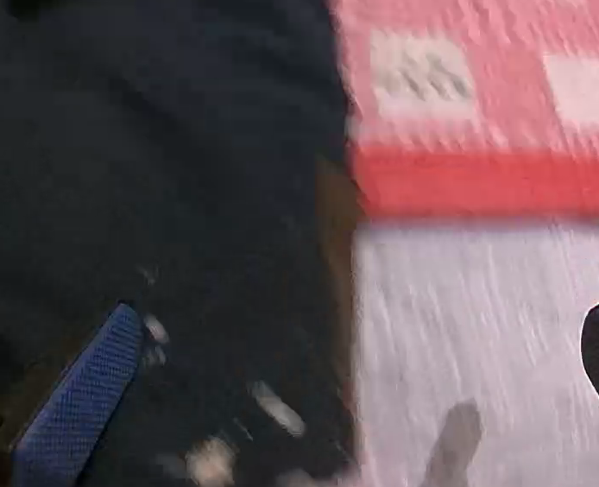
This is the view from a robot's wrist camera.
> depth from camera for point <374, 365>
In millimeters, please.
about 161 millimeters
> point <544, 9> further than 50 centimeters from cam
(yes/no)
no
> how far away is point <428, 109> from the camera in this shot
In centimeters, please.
about 19.2 centimeters
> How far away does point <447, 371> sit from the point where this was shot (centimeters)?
about 16.3 centimeters
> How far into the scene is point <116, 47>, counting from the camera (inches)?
about 5.7 inches
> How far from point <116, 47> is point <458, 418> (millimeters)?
about 157 millimeters
